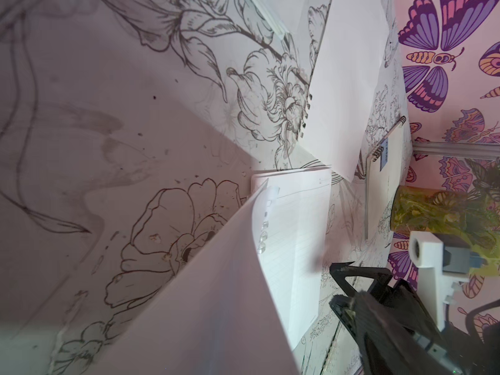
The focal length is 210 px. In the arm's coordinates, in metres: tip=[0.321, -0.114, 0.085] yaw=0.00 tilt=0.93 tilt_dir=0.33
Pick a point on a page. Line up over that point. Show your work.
Page: at (357, 29)
Where the gripper would land: (194, 251)
Gap right in the picture: about 0.234 m
Gap up in the picture: about 0.196 m
Picture right, in the arm's axes = (cos(yaw), sin(yaw)) = (cos(0.00), sin(0.00)) = (1.000, 0.000)
Picture up, in the arm's axes = (-sin(yaw), cos(yaw)) = (0.000, 1.000)
Move = gap right * picture right + gap up * picture up = 0.234 * (1.000, 0.000) + 0.196 * (0.000, 1.000) = (0.234, 0.196) m
Target = tip + move = (0.321, -0.114) + (0.234, 0.196) = (0.555, 0.082) m
Distance to move = sqrt(0.234^2 + 0.196^2) = 0.305 m
Lined up already (within 0.02 m)? 0.305 >= 0.02, so no
